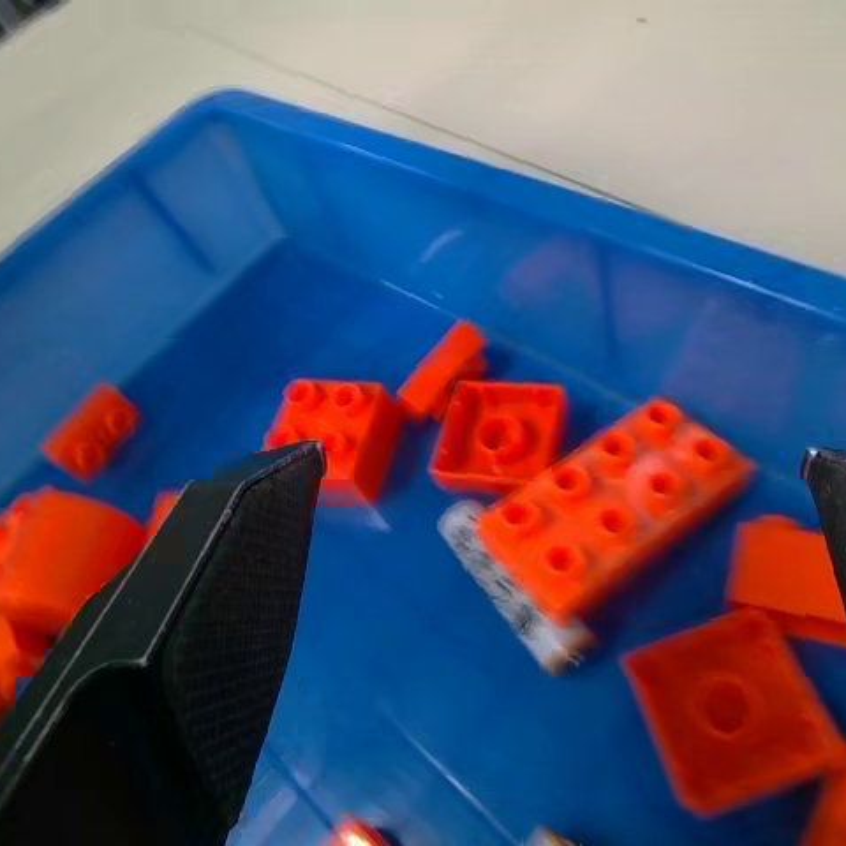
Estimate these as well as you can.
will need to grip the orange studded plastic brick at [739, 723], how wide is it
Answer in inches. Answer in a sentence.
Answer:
The width across the orange studded plastic brick at [739, 723] works out to 1.2 in.
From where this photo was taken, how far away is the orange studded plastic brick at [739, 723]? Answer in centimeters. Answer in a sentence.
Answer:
The camera is separated from the orange studded plastic brick at [739, 723] by 13.0 cm.
